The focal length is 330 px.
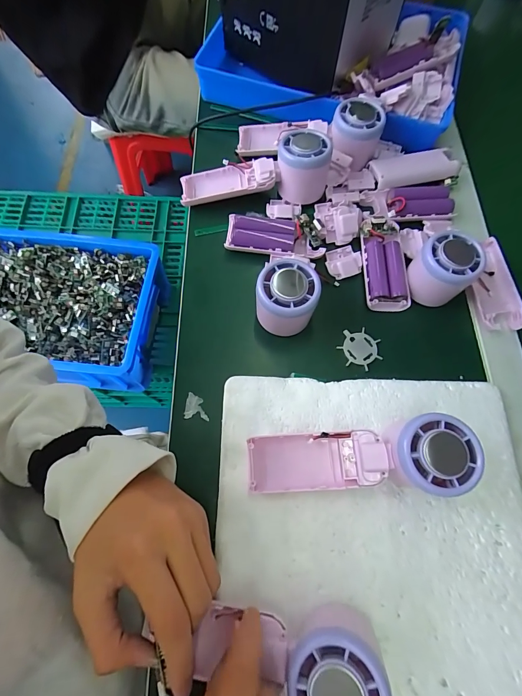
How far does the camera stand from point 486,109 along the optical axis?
692 mm

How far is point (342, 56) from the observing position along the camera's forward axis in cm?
36.2

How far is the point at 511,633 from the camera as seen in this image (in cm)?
23.8

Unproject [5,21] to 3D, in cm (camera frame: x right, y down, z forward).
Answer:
(-44.1, -56.2, 56.9)

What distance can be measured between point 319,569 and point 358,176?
1.307 ft

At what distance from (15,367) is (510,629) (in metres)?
0.451

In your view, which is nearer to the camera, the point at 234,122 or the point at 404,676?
the point at 404,676

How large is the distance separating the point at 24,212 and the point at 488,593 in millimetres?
1047

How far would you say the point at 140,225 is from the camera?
2.613 ft

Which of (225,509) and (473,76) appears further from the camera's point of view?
(473,76)

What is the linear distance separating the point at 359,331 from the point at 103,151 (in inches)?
59.44

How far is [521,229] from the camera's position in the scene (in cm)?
88.0

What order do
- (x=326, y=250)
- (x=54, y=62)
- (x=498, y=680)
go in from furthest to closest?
(x=54, y=62) > (x=326, y=250) > (x=498, y=680)

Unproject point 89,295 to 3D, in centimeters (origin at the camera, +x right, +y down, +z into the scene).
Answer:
(-30.7, -9.3, 59.2)

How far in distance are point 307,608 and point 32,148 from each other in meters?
1.824

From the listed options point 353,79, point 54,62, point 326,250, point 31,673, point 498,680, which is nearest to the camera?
point 31,673

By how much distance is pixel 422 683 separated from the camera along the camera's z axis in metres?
0.227

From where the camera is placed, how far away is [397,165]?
38.2 centimetres

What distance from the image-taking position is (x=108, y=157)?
1.390 metres

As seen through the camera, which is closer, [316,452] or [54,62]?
[316,452]

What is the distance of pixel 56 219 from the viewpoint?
80.2 centimetres

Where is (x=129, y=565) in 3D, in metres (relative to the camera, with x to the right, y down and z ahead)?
(-0.076, 0.127, 0.193)

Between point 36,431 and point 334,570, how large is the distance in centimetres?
25.3
